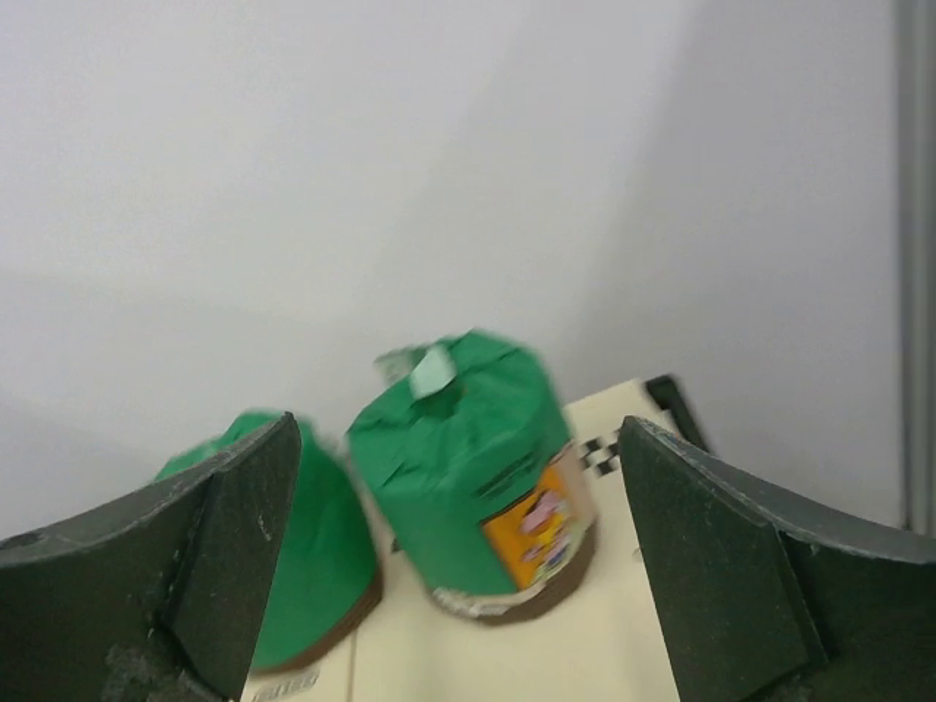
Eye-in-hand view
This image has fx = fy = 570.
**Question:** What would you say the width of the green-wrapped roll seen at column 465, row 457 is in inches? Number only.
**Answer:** 3.8

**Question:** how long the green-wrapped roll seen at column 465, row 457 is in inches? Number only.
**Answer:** 6.1

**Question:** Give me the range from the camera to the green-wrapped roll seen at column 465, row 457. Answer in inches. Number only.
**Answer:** 9.7

